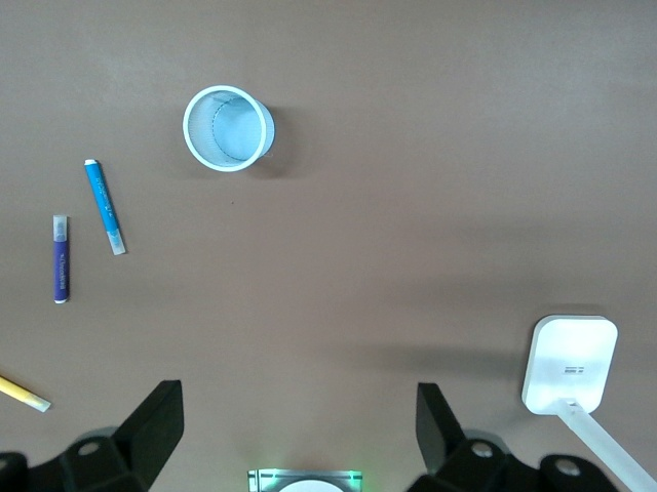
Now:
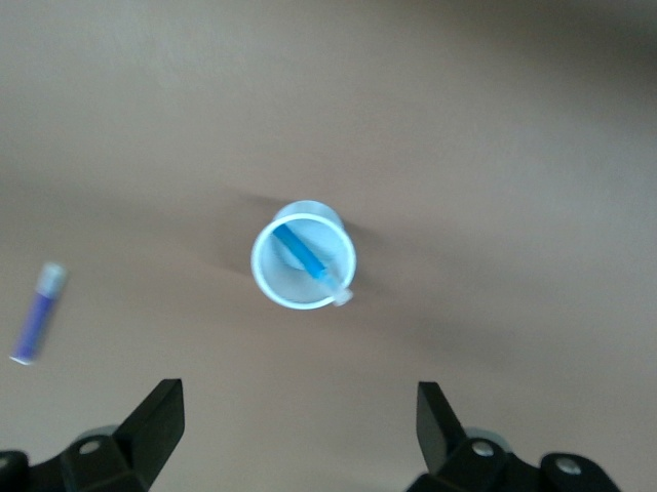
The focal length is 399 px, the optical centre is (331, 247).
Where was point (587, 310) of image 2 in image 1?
[511, 123]
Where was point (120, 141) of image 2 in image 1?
[70, 97]
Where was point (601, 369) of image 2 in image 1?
[546, 177]
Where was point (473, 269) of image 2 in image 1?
[391, 115]
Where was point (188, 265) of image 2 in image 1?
[154, 185]
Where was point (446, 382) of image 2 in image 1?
[405, 229]
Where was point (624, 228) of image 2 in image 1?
[517, 33]
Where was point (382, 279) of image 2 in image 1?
[314, 148]
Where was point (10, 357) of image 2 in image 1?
[54, 301]
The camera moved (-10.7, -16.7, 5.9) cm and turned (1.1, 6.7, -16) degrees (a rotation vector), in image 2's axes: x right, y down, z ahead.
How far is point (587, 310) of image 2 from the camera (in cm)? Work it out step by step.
Same point in image 1: (511, 123)
Lens distortion: small
With the camera's turn undone = (511, 123) rotated by (-1.1, -6.7, 16) degrees = (482, 182)
Shift in y = 182 - 310 = -128 px
Pixels from centre = 182 - 247 = -65 px
Depth = (focal length × move down - pixels from centre × move ahead) / shift = (399 × (-16.7) - (-65) × 5.9) / (-128) = (-6663.3 - (-383.5)) / (-128) = -6279.8 / (-128) = 49.1 cm
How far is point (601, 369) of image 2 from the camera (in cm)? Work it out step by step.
Same point in image 1: (546, 177)
Lens distortion: small
With the camera's turn undone = (546, 177) rotated by (-1.1, -6.7, 16) degrees = (498, 241)
Shift in y = 241 - 369 = -128 px
Pixels from centre = 241 - 247 = -6 px
Depth = (focal length × move down - pixels from centre × move ahead) / shift = (399 × (-16.7) - (-6) × 5.9) / (-128) = (-6663.3 - (-35.4)) / (-128) = -6627.9 / (-128) = 51.8 cm
